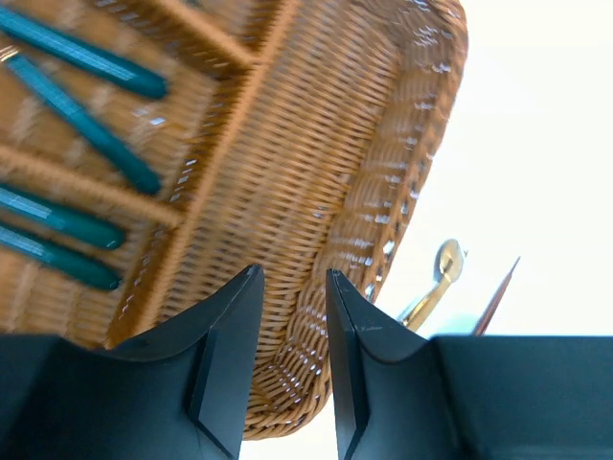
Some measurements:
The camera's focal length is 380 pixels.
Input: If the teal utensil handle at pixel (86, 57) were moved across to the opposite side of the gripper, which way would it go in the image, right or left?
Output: right
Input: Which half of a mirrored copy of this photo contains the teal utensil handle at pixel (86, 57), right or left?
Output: right
